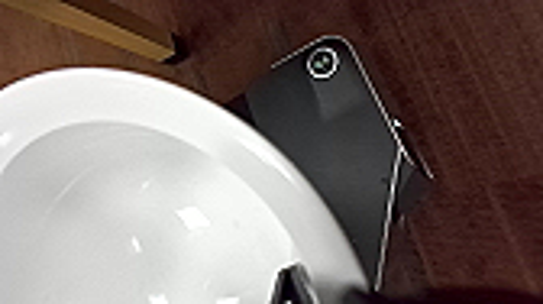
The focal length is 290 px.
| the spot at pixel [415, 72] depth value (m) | 0.693 |
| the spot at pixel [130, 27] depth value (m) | 0.833 |
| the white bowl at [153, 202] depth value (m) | 0.191 |
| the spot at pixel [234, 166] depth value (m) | 0.144 |
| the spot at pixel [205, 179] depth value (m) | 0.184 |
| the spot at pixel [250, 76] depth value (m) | 0.892 |
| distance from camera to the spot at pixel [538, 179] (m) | 0.601 |
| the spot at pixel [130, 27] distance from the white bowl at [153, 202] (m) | 0.817 |
